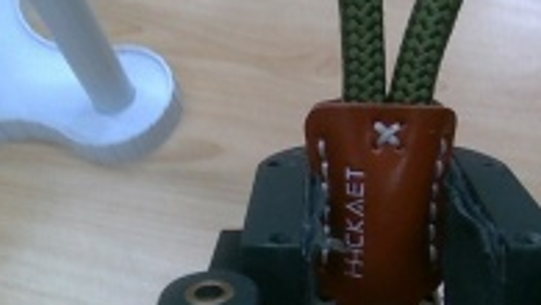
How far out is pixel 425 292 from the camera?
88mm

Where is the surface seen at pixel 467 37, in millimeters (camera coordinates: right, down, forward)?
(99, -57, 294)

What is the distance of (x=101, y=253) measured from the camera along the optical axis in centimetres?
26.0

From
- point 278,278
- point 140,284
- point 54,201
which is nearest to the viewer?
point 278,278

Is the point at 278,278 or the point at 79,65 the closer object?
the point at 278,278

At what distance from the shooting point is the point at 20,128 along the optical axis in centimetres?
29.1

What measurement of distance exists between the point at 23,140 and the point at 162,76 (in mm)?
73

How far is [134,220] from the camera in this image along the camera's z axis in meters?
0.266

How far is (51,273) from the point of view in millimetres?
258

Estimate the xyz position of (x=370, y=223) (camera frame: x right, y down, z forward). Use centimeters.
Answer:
(1.5, 1.0, 8.6)

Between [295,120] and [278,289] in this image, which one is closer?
[278,289]

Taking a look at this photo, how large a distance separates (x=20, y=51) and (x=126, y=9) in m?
0.058

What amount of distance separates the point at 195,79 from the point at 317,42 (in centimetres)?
6.3

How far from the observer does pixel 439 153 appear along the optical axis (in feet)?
0.279

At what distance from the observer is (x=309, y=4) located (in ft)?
1.049

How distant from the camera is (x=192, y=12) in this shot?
327 mm
